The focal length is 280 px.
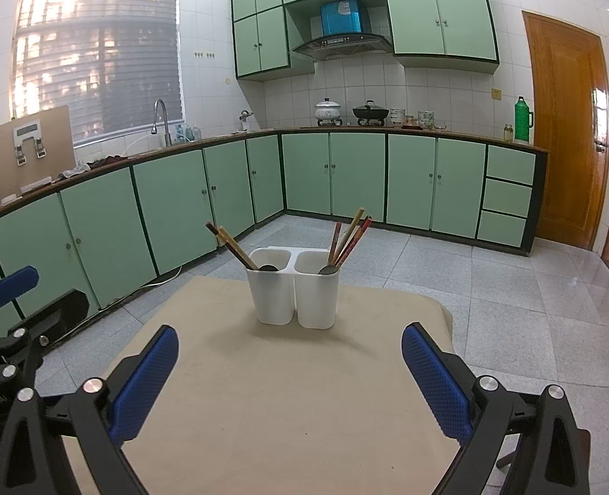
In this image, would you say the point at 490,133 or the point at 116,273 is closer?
the point at 116,273

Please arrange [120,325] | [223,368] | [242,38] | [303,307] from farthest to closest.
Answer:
[242,38] → [120,325] → [303,307] → [223,368]

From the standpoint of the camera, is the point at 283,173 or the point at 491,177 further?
the point at 283,173

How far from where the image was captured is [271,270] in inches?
16.61

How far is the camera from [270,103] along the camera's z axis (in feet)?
9.166

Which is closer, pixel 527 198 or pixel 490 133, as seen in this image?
pixel 527 198

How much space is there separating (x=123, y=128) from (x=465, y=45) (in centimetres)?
251.0

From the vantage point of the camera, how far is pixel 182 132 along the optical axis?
6.540 feet

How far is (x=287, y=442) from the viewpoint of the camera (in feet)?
0.928

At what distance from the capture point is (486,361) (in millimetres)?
900

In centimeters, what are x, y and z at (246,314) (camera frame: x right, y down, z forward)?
(-11.2, 13.0, 52.0)

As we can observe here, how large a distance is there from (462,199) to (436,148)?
15.96 inches

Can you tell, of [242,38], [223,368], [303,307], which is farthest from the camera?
[242,38]

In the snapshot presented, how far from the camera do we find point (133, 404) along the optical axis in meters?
0.069

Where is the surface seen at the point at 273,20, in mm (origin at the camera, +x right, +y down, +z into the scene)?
(-246, -2059, 1888)

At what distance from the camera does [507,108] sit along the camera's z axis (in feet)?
5.397

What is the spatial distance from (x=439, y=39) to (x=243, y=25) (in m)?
1.828

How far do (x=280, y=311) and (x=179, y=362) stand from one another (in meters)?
0.197

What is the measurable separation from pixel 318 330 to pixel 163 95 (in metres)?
2.200

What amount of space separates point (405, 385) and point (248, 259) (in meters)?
0.306

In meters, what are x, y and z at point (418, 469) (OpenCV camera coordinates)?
(0.138, 0.259, 0.227)

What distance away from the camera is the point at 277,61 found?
81.99 inches

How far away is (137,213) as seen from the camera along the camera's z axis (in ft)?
4.375
